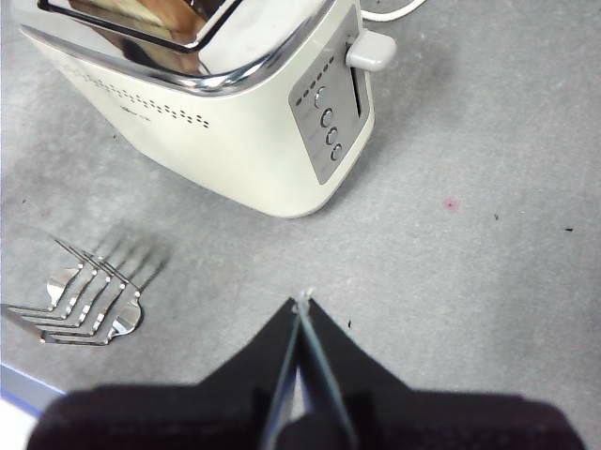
Prompt: how far left right up down to get on the button at column 327, row 118
Give it in mm. Reply in plain English.
Response: I'd say 14 millimeters to the right and 34 millimeters up.

Prompt: How much up or down, in gripper terms, separates the jaws' aim from the toaster at column 235, row 140? Give it in mm. Reply in plain English.
Response: I'd say 25 millimeters up.

Prompt: What's the z-distance of the rack at column 84, row 300 from the camera? Give it in mm. Reply in plain English.
Response: Looks like 398 millimeters.

